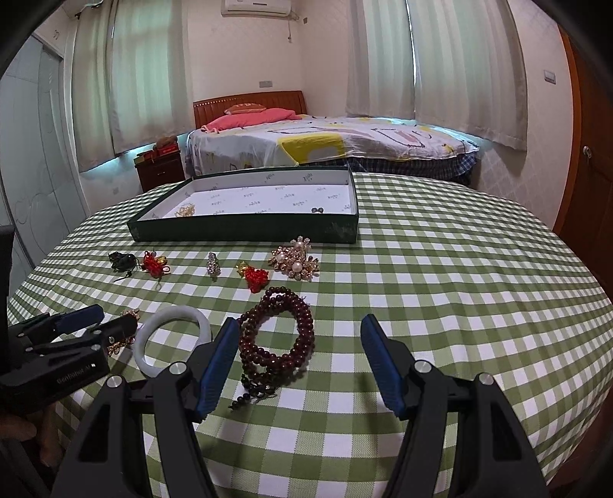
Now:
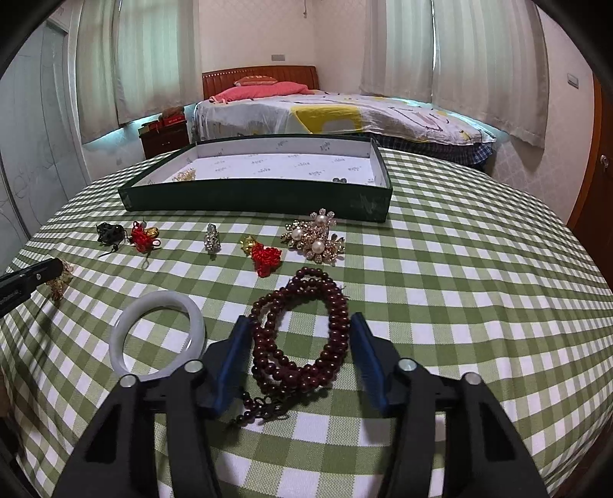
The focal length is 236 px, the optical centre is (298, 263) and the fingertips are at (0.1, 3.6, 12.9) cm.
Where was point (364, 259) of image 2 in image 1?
[335, 274]
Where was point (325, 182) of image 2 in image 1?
[303, 214]
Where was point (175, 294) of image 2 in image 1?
[186, 308]
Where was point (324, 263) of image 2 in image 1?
[302, 280]
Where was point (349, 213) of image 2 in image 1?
[325, 238]
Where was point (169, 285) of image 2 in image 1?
[180, 302]
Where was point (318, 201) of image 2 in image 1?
[298, 230]
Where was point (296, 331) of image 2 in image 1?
[280, 331]
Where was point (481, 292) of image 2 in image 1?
[439, 293]
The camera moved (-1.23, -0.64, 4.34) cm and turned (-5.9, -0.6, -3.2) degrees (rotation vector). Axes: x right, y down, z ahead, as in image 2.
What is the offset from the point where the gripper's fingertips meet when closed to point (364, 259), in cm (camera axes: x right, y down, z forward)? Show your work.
In image 1: (335, 274)
Lens distortion: too large to triangulate
Depth by eye ~ 16.6 cm
Right of the camera ~ 4.8 cm
Down from the camera ~ -0.3 cm
From the fingertips = (right, down, depth) - fingertips = (4.8, -0.3, 16.6) - (0.1, 3.6, 12.9) = (4.7, -3.9, 3.7) cm
Between the fingers? no
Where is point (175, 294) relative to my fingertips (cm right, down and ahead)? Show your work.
In image 1: (186, 308)
Lens distortion: significant, but it mostly cancels in the depth
Corrected for the turn = (186, 308) rotated by (5.9, 0.6, 3.2) degrees = (189, 277)
Shift in y = 277 - 294 = -17 px
Pixels from centre = 277 - 263 = 14 px
Depth = (focal length * move down - pixels from centre * move ahead) / shift = (236 * (-0.64) - 14 * 4.34) / (-17) = (-151.04 - 60.76) / (-17) = -211.8 / (-17) = 12.5 cm
Right of the camera ~ -7.3 cm
Down from the camera ~ 1.8 cm
From the fingertips = (right, down, depth) - fingertips = (-7.3, 1.8, 12.5) - (0.1, 3.6, 12.9) = (-7.4, -1.8, -0.4) cm
Between the fingers? no
